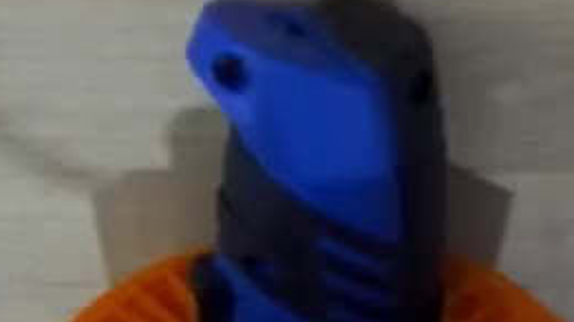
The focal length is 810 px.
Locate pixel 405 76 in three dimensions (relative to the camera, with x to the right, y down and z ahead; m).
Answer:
(0.023, -0.017, 0.161)

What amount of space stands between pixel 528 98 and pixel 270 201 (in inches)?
2.38

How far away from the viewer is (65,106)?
0.179 meters

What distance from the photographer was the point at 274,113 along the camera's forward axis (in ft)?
0.536

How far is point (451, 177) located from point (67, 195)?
9.0cm

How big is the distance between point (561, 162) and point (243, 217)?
0.074 meters

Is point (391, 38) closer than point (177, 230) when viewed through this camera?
Yes

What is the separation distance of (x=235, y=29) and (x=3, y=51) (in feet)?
0.164

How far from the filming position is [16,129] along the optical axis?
0.182 metres

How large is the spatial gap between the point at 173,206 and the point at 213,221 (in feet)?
0.033

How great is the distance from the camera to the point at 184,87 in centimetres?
17.6

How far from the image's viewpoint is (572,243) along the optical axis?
196mm

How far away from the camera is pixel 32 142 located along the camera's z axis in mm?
183

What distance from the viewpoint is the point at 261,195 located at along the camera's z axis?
0.556ft

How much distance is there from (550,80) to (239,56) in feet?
0.220

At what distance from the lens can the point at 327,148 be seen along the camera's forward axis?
0.163 metres

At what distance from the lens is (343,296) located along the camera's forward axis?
6.76 inches

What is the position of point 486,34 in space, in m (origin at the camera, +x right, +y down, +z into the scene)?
(0.041, -0.026, 0.169)

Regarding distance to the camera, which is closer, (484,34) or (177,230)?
(484,34)

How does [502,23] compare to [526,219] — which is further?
[526,219]

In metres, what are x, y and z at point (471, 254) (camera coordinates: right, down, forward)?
(0.046, 0.023, 0.198)
